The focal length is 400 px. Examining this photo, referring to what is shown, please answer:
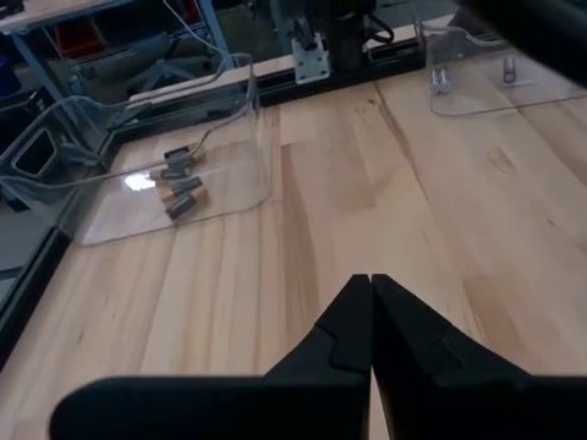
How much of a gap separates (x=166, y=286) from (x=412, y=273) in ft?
0.720

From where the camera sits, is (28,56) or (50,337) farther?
(28,56)

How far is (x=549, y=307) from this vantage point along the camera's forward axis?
10.01 inches

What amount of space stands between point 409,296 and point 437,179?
321 mm

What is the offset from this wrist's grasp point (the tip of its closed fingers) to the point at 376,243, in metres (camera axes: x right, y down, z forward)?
(0.052, 0.001, 0.232)

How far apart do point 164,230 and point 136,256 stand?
0.128ft

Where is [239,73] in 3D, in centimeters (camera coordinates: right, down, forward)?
(-8.6, -23.6, 65.1)

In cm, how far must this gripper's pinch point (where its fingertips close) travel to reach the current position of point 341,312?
3.1

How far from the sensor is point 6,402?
1.064ft

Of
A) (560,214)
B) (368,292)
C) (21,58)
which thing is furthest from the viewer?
(21,58)

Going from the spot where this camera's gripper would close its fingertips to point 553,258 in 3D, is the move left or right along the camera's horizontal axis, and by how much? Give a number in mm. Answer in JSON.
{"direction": "right", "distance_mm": 176}

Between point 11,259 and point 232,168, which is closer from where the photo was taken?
point 232,168

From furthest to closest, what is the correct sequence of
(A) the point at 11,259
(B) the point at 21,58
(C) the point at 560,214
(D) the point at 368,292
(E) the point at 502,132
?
(B) the point at 21,58
(A) the point at 11,259
(E) the point at 502,132
(C) the point at 560,214
(D) the point at 368,292

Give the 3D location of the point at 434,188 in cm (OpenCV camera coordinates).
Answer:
(13.6, -3.0, 37.1)

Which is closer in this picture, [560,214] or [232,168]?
[560,214]

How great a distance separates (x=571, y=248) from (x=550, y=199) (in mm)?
56

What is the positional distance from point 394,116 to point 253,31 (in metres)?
3.112

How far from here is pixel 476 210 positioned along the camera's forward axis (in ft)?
1.105

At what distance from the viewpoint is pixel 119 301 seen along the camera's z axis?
0.373m

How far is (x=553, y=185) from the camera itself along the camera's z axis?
0.333 metres

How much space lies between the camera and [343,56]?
56.2 centimetres

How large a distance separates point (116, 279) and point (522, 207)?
1.249ft

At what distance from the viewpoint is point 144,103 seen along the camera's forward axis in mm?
667

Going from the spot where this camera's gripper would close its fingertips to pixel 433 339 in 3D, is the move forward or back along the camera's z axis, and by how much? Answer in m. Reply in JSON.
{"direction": "back", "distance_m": 0.042}

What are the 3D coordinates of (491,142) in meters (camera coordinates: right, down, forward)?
(0.208, -0.082, 0.399)

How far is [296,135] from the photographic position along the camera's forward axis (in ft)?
1.674

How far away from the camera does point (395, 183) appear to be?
390mm
